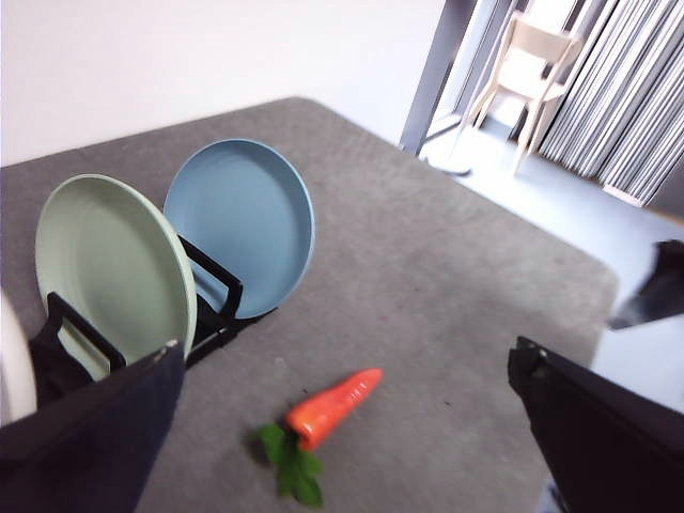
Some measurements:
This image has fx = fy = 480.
Of point (382, 55) and the green plate at (113, 267), the more distant from the viewpoint is point (382, 55).
Of the carrot at (332, 406) and point (216, 189), the more distant from the viewpoint is point (216, 189).
Of point (35, 496) and point (506, 364), the more distant from the viewpoint is point (506, 364).
Of point (336, 119) and point (8, 250), the more distant from the viewpoint is point (336, 119).
The 3D distance between the carrot at (332, 406) and the green plate at (113, 267) comes to 25.4 centimetres.
Point (311, 71) is at a depth of 112.9 centimetres.
The actual distance between point (336, 119) and point (311, 71) is close to 13.2 centimetres.
